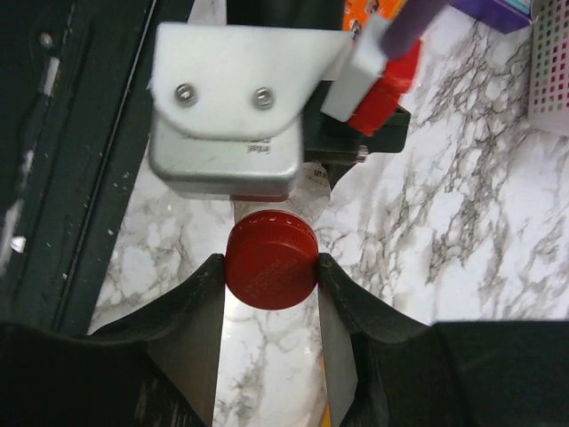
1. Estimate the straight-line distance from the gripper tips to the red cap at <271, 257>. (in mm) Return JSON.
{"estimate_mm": 15}
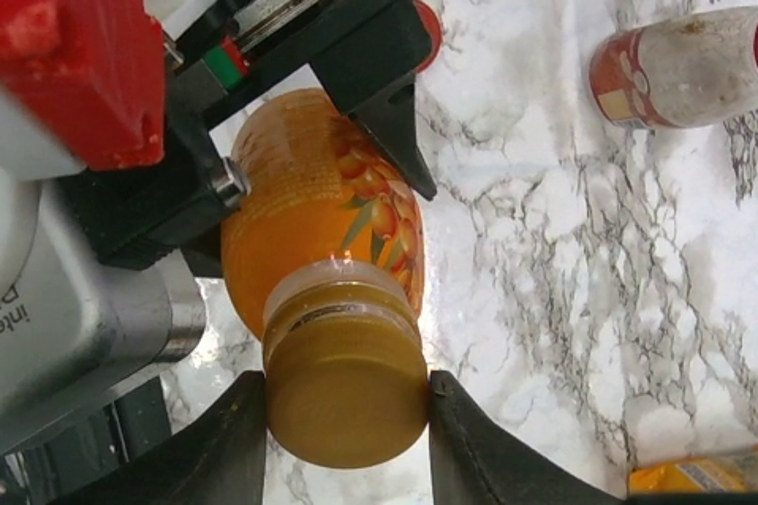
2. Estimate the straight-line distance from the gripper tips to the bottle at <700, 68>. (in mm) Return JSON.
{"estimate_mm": 224}
